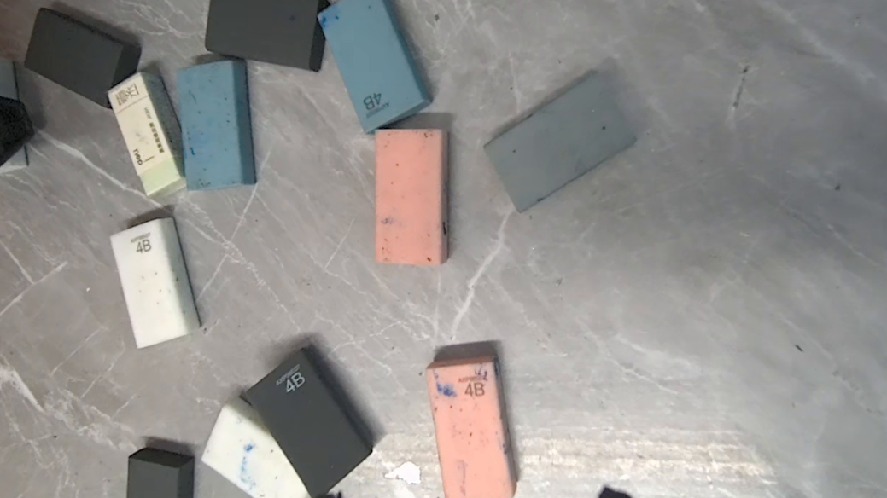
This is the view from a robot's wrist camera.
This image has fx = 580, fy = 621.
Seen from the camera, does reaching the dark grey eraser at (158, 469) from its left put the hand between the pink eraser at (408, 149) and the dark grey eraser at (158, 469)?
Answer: no
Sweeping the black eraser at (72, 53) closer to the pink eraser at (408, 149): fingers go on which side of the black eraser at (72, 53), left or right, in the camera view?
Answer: left
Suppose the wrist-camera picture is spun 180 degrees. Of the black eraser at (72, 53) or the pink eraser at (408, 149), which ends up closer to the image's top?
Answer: the pink eraser
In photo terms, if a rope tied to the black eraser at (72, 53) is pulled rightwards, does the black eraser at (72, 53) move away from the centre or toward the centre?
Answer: toward the centre
